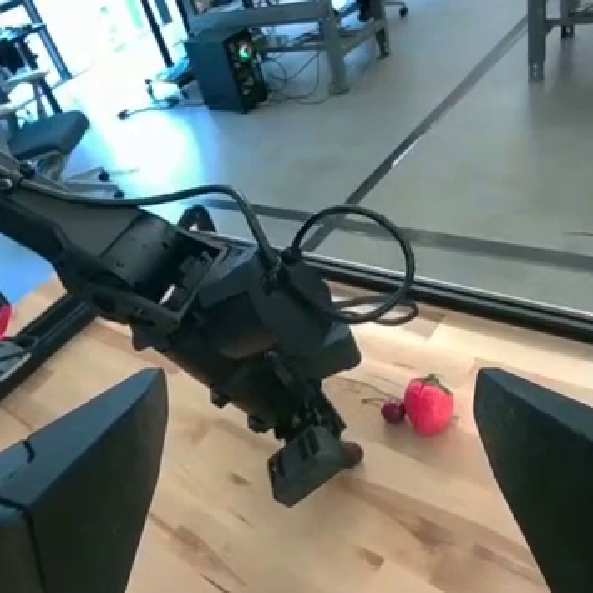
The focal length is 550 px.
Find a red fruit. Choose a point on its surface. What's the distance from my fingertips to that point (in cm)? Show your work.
Where the fingertips would meet: pixel (337, 390), depth ≈ 10.9 cm
Red fruit: pixel (426, 400), depth ≈ 47.7 cm
Forward = object depth - fingertip depth = 47.7 - 10.9 = 36.8 cm
Right of the fingertips ≈ 11.4 cm
Down from the fingertips ≈ 7.1 cm
Distance = sqrt(forward^2 + right^2 + down^2) = sqrt(36.8^2 + 11.4^2 + 7.1^2) = 39.2 cm
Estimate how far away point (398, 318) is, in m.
0.610
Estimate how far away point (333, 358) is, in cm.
41.6
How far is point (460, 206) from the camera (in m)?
2.358
